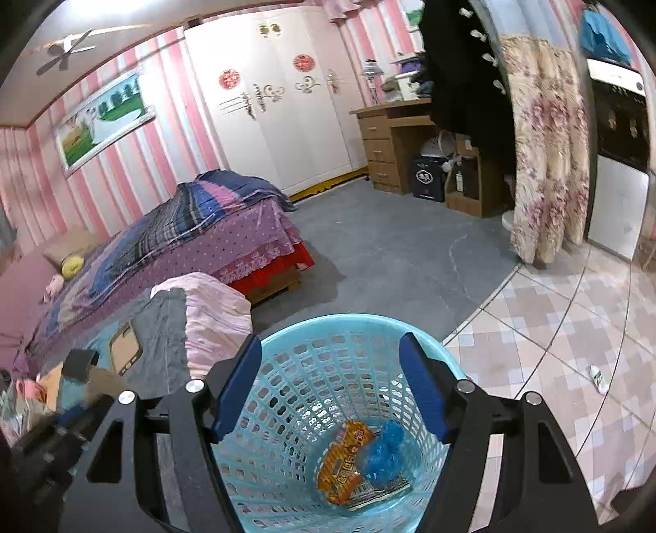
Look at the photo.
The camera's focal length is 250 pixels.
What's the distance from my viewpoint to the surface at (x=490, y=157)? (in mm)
1093 mm or so.

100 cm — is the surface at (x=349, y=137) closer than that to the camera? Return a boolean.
false

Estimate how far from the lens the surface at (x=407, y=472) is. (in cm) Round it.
It's about 25 cm away.

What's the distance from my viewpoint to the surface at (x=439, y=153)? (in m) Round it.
Estimated at 1.51 m.

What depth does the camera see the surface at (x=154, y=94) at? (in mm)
The surface at (x=154, y=94) sits about 1718 mm away.

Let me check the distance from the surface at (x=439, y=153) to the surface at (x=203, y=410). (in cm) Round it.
About 187 cm.

